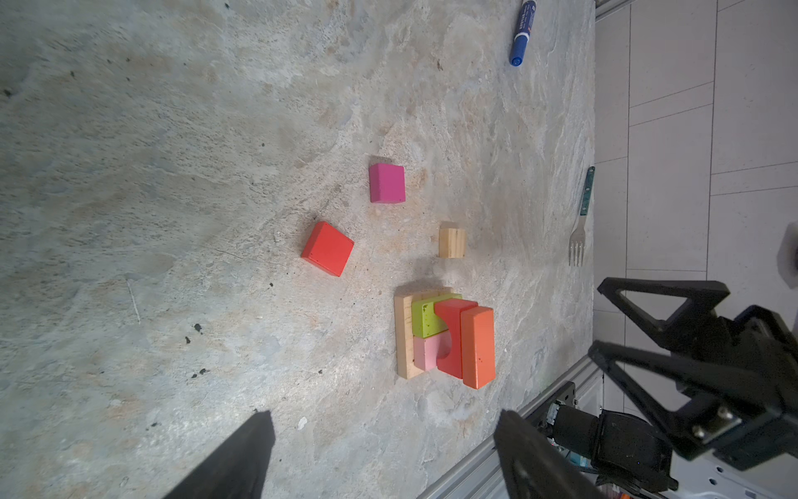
To make the small tan block located at (x=451, y=243) bump the red cube located at (x=327, y=249) by a sideways shove, should the shove go rightward or leftward, as the camera sees it?
Answer: Leftward
For a vector drawn from the red cube located at (x=327, y=249) to the small tan block located at (x=451, y=243) in image coordinates, does its horizontal component point left or right?
Answer: Right
